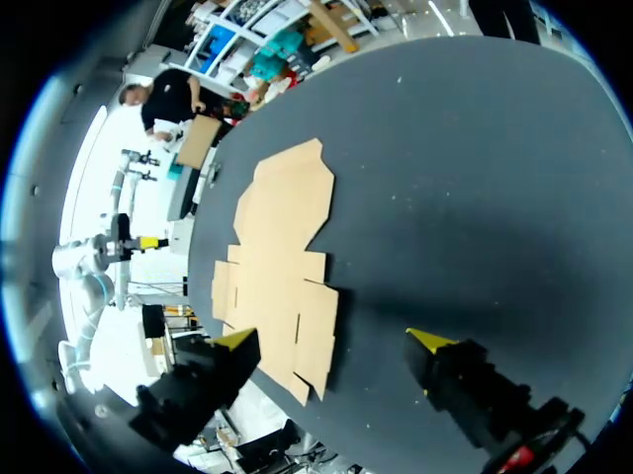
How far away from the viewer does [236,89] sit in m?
2.283

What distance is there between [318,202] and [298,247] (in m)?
0.068

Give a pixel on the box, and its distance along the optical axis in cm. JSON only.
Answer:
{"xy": [281, 257], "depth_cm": 30.9}

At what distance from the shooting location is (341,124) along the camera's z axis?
26.8cm

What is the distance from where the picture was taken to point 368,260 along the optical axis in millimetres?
219

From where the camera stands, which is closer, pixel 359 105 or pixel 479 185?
pixel 479 185

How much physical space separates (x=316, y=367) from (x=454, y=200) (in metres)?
0.251

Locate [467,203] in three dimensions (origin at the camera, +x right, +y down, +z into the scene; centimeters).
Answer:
(12.6, -4.6, 15.8)

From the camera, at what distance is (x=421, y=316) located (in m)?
0.175

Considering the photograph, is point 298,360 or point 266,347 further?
point 266,347

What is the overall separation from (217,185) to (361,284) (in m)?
0.603

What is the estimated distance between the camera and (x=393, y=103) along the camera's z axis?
0.216 meters

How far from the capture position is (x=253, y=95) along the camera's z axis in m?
2.121

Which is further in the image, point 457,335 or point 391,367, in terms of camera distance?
point 391,367

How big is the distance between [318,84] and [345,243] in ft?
1.169

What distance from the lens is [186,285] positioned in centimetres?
161.9

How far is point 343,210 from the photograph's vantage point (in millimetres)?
247

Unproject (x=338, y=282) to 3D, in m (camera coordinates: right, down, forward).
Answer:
(0.009, 0.034, 0.239)
